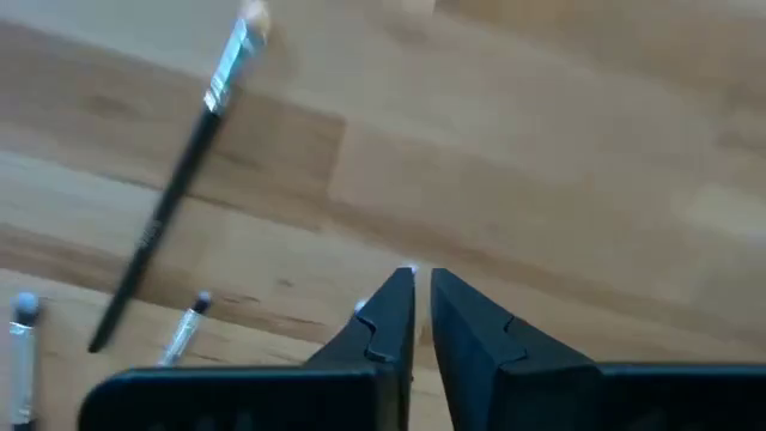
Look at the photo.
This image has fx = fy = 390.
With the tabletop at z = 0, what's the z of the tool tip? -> Roughly 0.041 m.
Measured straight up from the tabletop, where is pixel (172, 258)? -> Roughly 0.000 m.
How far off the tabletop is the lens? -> Roughly 0.144 m.
